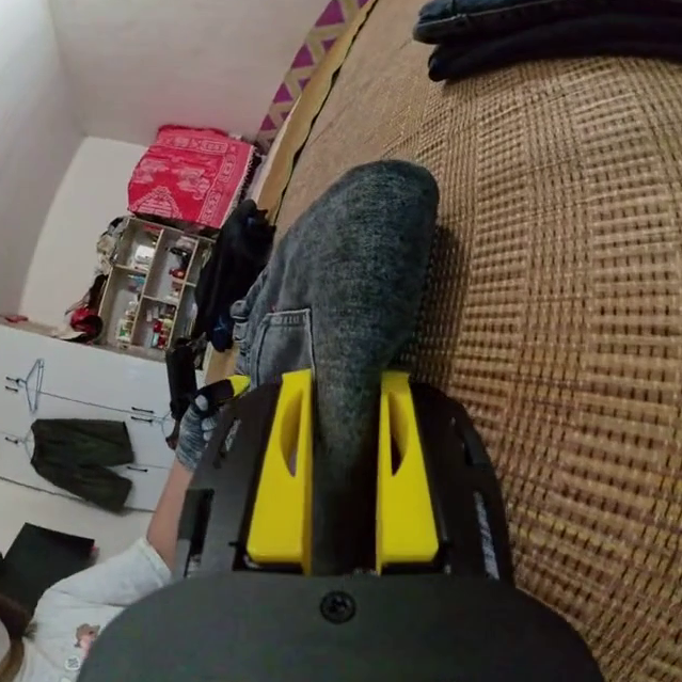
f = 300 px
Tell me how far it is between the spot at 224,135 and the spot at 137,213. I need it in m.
1.00

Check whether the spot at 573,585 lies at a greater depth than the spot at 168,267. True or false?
false

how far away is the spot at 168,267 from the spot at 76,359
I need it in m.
1.17

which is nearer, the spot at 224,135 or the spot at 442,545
spot at 442,545

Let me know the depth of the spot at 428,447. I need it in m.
0.08

